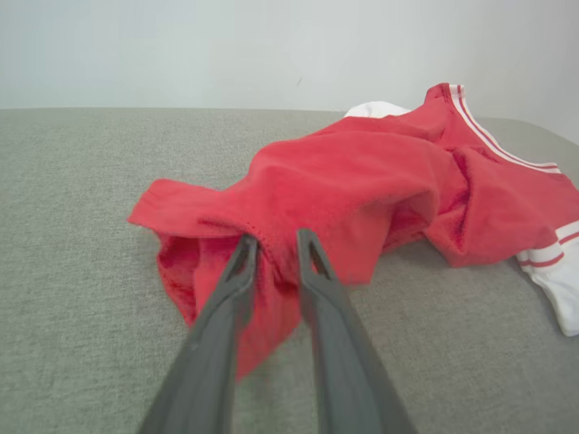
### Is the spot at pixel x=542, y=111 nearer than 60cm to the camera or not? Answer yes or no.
No

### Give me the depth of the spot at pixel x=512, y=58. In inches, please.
Roughly 27.0in

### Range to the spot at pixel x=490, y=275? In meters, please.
Roughly 0.213m

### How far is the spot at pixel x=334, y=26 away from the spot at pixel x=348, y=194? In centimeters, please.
Roughly 53.5cm

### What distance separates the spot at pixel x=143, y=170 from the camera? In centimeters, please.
Roughly 23.9cm

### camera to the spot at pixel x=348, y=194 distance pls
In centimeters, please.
Roughly 13.1cm

